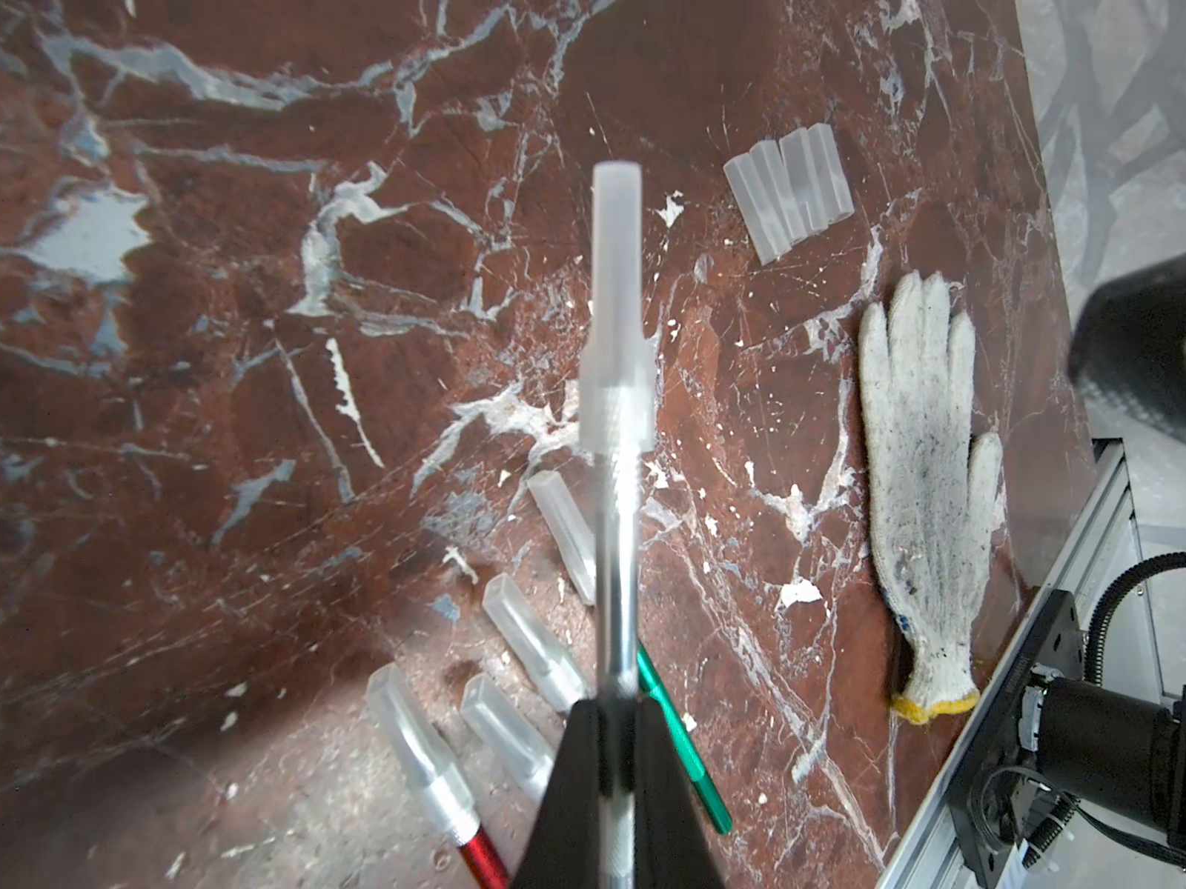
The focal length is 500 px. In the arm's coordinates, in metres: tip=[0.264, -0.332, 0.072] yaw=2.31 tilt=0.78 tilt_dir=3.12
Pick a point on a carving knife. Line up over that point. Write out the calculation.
Carving knife: pixel (619, 538)
Where the gripper would land: (512, 650)
Gap right in the picture ≈ -0.008 m, after correcting for the viewing angle (in raw pixels, the point is right of the landing spot)
Gap up in the picture ≈ 0.034 m
Picture right, in the arm's axes = (cos(yaw), sin(yaw)) = (cos(2.31), sin(2.31)) = (-0.674, 0.739)
Picture up, in the arm's axes = (-sin(yaw), cos(yaw)) = (-0.739, -0.674)
Move = gap right × picture right + gap up × picture up = -0.008 × (-0.674, 0.739) + 0.034 × (-0.739, -0.674) = (-0.020, -0.029) m
Target = tip + move = (0.264, -0.332) + (-0.020, -0.029) = (0.244, -0.361) m
Distance to move = √((-0.020)² + (-0.029)²) = 0.035 m
Lined up before the move (within 0.02 m)? 0.035 ≥ 0.02, so no
